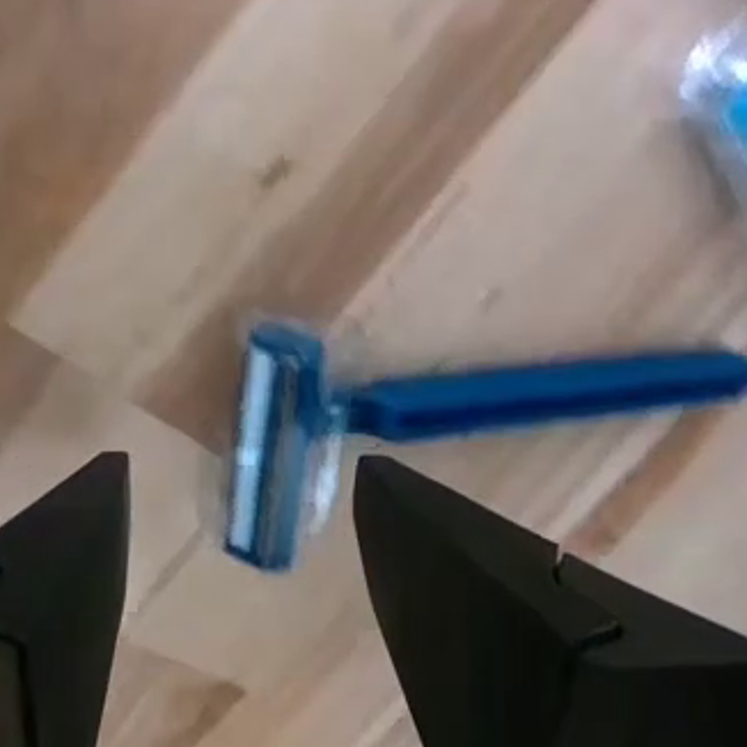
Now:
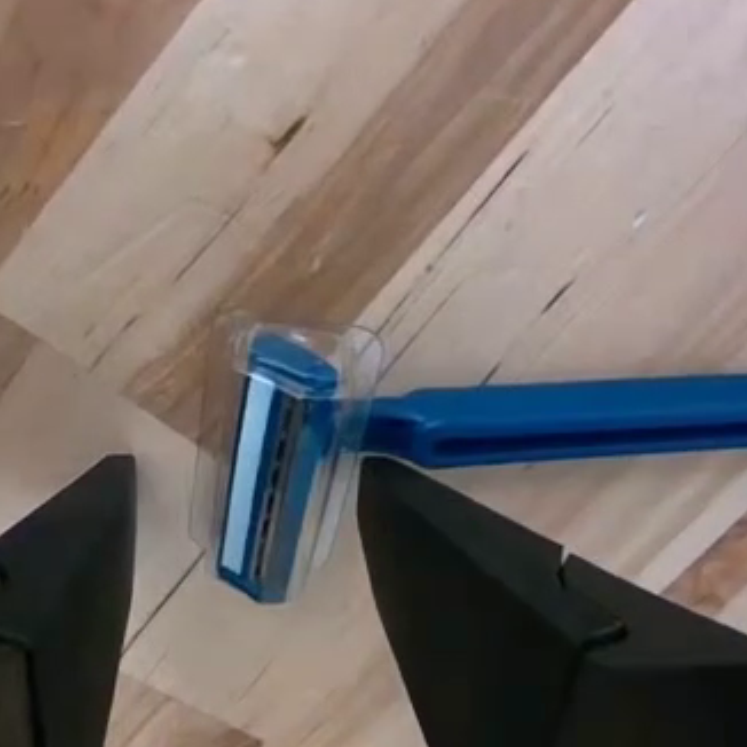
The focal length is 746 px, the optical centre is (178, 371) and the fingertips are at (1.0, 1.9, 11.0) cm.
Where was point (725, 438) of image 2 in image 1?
[621, 407]
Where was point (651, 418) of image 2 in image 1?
[566, 395]
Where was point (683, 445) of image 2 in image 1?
[589, 414]
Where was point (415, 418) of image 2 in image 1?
[384, 402]
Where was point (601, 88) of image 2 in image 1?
[529, 127]
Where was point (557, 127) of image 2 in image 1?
[494, 160]
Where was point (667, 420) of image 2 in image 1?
[579, 396]
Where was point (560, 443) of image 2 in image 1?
[496, 419]
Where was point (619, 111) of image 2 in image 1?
[543, 145]
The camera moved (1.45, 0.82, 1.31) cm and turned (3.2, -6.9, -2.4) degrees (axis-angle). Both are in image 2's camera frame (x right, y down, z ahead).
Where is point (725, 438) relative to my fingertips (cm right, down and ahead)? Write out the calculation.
Same point in image 1: (621, 407)
Lens distortion: small
Corrected for the turn = (621, 407) rotated by (-3.2, 6.9, 2.4) degrees = (752, 476)
Disparity in y = 476 - 438 = 38 px
Pixels from centre = 476 - 371 = 105 px
Depth = (focal length · move down - pixels from centre · move ahead) / disparity = (746 · 0.82 - 105 · 1.31) / 38 = (611.72 - 137.55) / 38 = 474.17 / 38 = 12.5 cm
Right of the camera = (x - centre x) · depth / focal length = (725 - 178) · 12.5 / 746 = 9.2 cm
Down from the camera = (y - centre y) · depth / focal length = (438 - 371) · 12.5 / 746 = 1.1 cm
From the fingertips = (right, down, depth) - fingertips = (9.2, 1.1, 12.5) - (1.0, 1.9, 11.0) = (8.2, -0.8, 1.5) cm
Between the fingers? no
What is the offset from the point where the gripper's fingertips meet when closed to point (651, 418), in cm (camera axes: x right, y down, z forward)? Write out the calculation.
Same point in image 1: (566, 395)
Lens distortion: small
Corrected for the turn = (566, 395) rotated by (-3.2, 6.9, 2.4) degrees = (688, 460)
Disparity in y = 460 - 418 = 42 px
Pixels from centre = 460 - 371 = 89 px
Depth = (focal length · move down - pixels from centre · move ahead) / disparity = (746 · 0.82 - 89 · 1.31) / 42 = (611.72 - 116.59) / 42 = 495.13 / 42 = 11.8 cm
Right of the camera = (x - centre x) · depth / focal length = (651 - 178) · 11.8 / 746 = 7.5 cm
Down from the camera = (y - centre y) · depth / focal length = (418 - 371) · 11.8 / 746 = 0.7 cm
From the fingertips = (right, down, depth) - fingertips = (7.5, 0.7, 11.8) - (1.0, 1.9, 11.0) = (6.5, -1.2, 0.8) cm
Between the fingers? no
